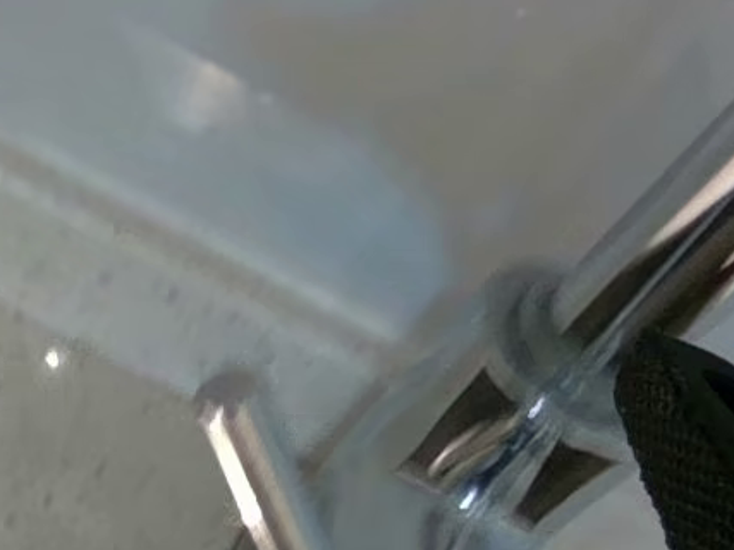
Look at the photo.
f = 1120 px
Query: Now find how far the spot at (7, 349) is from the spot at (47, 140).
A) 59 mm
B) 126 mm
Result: A)
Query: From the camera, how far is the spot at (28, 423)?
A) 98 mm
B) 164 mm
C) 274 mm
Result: C)
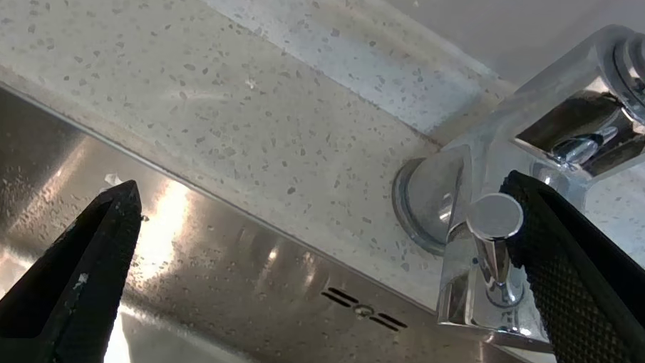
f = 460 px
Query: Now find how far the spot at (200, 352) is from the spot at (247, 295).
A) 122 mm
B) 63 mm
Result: A)
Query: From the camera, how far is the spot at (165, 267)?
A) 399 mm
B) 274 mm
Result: B)
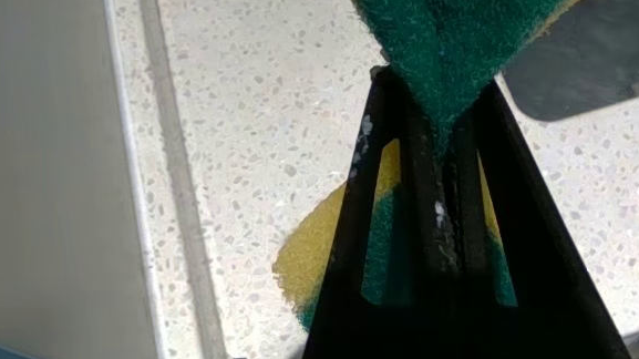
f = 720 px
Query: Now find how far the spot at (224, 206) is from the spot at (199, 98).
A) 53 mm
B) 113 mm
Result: A)
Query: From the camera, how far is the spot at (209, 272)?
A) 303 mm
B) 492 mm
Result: A)
